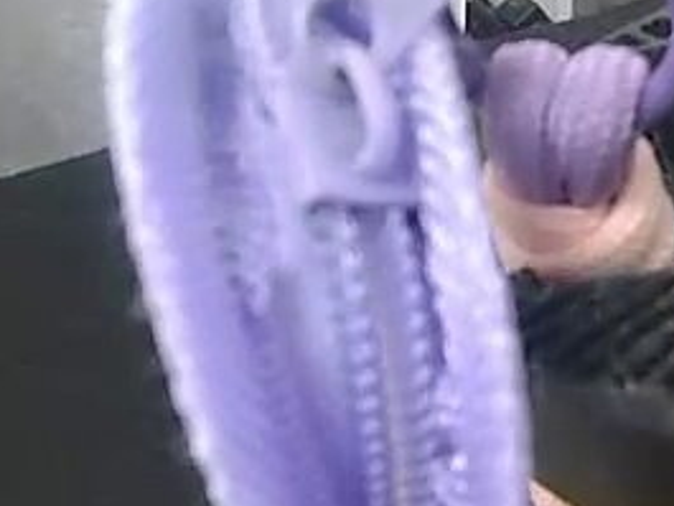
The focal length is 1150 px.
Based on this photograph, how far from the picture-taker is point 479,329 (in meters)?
0.083

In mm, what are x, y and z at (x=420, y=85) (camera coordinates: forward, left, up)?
(88, -6, 13)

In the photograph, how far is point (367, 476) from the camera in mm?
86

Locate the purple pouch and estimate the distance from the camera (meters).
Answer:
(329,502), 0.085 meters

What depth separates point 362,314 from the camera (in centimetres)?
8.6

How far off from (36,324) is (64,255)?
0.038 meters

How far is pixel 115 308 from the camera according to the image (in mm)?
417

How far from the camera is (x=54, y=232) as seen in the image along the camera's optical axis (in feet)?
1.506

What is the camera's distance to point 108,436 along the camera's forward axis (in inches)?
14.47

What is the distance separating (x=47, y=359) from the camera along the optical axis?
40.1 centimetres

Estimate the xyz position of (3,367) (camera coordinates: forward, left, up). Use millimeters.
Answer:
(402, 110, -39)

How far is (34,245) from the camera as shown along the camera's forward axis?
0.455m

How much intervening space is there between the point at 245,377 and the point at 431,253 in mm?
16
